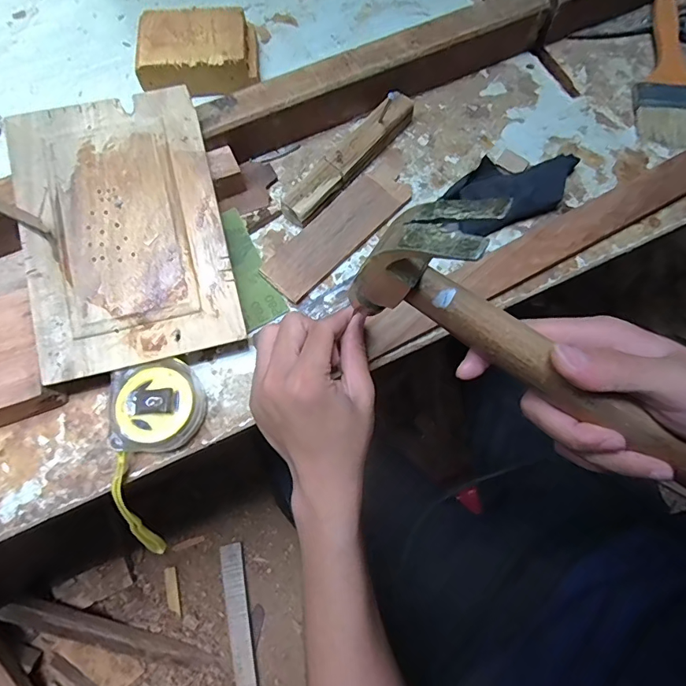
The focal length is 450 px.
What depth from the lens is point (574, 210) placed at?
402mm

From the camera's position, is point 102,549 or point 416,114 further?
point 102,549

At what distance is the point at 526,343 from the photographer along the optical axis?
0.770 feet

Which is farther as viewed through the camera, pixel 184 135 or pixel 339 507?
pixel 184 135

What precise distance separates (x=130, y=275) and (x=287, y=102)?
0.664 feet

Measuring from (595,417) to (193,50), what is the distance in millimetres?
459

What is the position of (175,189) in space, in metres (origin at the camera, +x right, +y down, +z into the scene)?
(-0.132, -0.121, 0.358)

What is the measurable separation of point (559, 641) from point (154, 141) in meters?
0.538

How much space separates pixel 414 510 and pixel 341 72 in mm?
473

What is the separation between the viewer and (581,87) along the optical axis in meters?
0.452

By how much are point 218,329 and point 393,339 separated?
13.6 centimetres

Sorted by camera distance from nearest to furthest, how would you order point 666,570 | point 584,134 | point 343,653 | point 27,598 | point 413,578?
point 343,653
point 666,570
point 584,134
point 413,578
point 27,598

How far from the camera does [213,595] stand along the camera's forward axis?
98.8 cm

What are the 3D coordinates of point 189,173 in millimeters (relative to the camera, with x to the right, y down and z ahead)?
(-123, -136, 364)

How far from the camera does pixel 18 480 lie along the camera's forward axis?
34.3 centimetres

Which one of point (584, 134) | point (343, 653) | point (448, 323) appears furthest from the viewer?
point (584, 134)

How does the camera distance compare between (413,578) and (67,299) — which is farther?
(413,578)

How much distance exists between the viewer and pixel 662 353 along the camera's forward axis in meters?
0.238

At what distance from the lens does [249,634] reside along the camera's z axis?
0.931 meters

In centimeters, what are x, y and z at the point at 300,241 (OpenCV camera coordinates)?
(-3.7, -8.8, 39.2)

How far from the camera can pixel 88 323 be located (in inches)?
13.18

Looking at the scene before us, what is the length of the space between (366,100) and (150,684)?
1126 mm

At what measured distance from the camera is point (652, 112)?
1.394 ft
